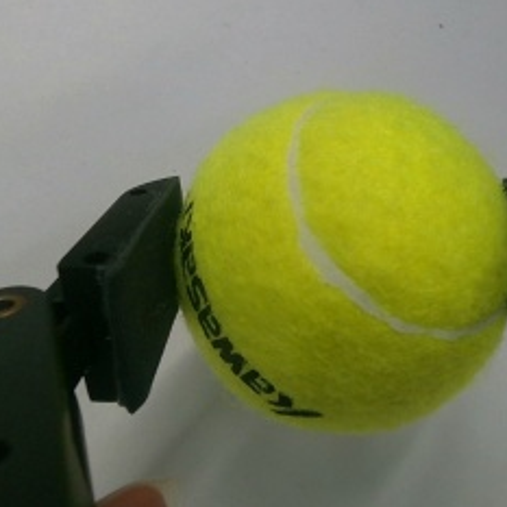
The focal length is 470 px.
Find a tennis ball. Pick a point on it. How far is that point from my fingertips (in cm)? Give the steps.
Where the fingertips would meet: pixel (329, 231), depth ≈ 10.8 cm
Tennis ball: pixel (344, 257), depth ≈ 7.6 cm
Forward = object depth - fingertip depth = 7.6 - 10.8 = -3.2 cm
Right of the fingertips ≈ 0.1 cm
Down from the fingertips ≈ 0.6 cm
Straight-line distance = √(forward² + right² + down²) = √((-3.2)² + 0.1² + 0.6²) = 3.3 cm
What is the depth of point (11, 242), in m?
0.15
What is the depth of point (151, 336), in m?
0.09
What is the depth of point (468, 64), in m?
0.22
